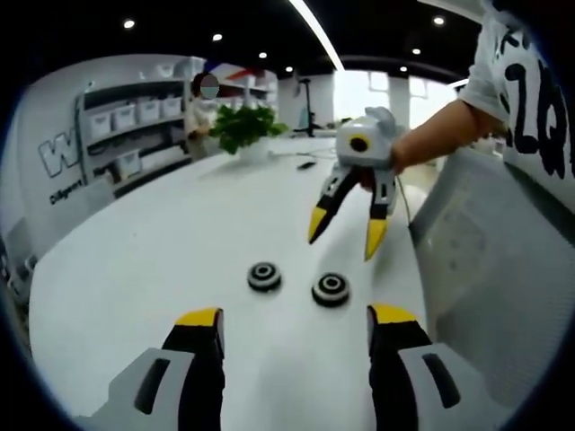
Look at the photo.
[request] Check: point (246,156) nearer than 80 in to camera?
[reply] yes
[request] Using depth, how far is point (400,260) from point (246,156)? (in inches)
[reply] approx. 30.8 in
[request] Depth check: is point (354,366) in front of point (355,81) from the camera's point of view?
[reply] yes
[request] Give the 3D distance separating point (419,101) and point (354,366). (in inches)
[reply] approx. 213.3 in
[request] Point (419,101) is how far from the camera? (in inches)
[reply] approx. 130.1 in
[request] how far away is point (400,260) from the camera in this shot
(in inches)
[reply] approx. 9.9 in
[request] distance from camera to point (145,316)? (in inches)
[reply] approx. 6.9 in
